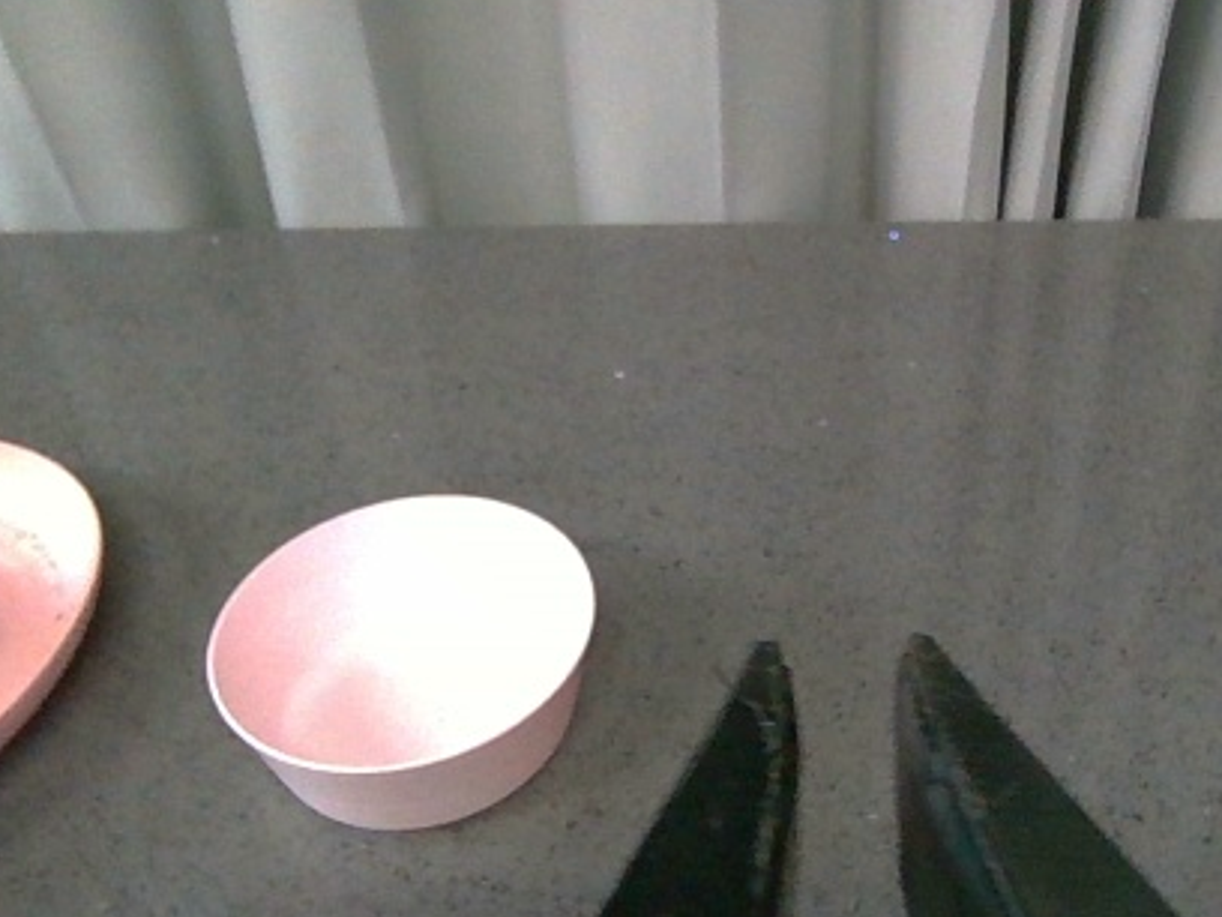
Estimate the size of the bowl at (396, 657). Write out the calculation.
Real size ~ 12.1 cm
Edge pixels: (283, 781), (544, 520)
Size in pixels = sqrt((544 - 283)**2 + (781 - 520)**2) = 369 px
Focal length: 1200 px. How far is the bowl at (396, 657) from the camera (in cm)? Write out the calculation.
Depth = focal length * real size / size in pixels = 1200 * 12.1 / 369 = 39.3 cm
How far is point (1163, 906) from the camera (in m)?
0.07
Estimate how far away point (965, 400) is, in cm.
57.2
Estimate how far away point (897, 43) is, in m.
0.69
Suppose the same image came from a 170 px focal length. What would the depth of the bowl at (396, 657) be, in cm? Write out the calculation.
Depth = focal length * real size / size in pixels = 170 * 12.1 / 369 = 5.6 cm
